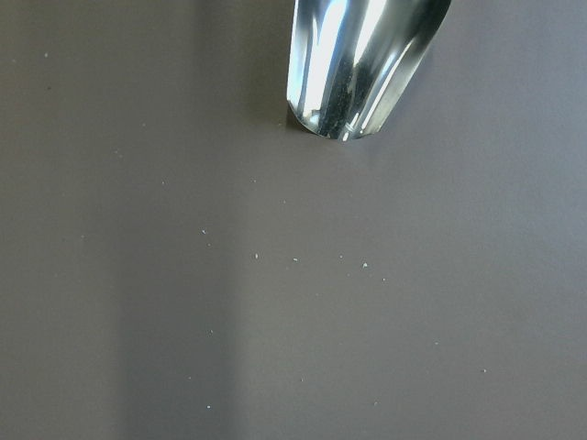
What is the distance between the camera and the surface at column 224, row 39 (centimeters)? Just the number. 30.5
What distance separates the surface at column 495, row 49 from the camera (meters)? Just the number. 0.305
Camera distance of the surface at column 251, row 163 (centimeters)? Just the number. 31.1
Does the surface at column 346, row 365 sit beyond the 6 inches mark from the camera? Yes
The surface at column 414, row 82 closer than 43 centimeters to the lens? Yes
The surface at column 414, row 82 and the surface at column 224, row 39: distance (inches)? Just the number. 5.5
